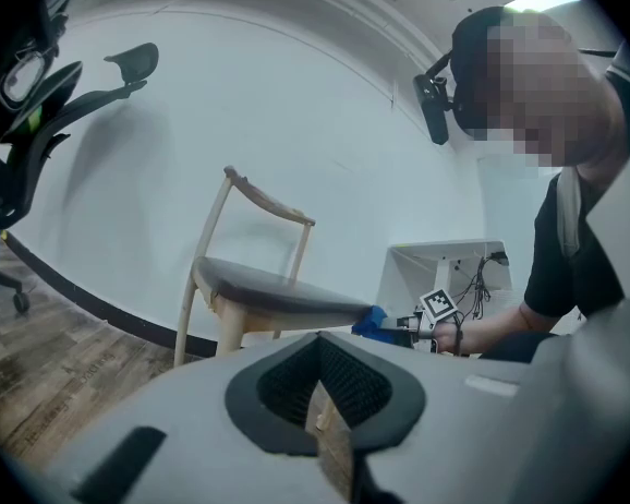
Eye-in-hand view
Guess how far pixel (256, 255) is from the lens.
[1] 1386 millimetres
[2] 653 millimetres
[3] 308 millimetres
2
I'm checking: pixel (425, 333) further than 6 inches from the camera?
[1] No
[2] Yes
2
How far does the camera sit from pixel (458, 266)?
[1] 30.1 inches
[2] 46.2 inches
1
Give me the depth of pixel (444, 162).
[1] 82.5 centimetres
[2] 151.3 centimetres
2
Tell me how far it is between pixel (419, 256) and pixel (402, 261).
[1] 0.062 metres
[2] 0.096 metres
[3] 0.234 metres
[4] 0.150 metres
4
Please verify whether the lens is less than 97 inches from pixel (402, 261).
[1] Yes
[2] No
1
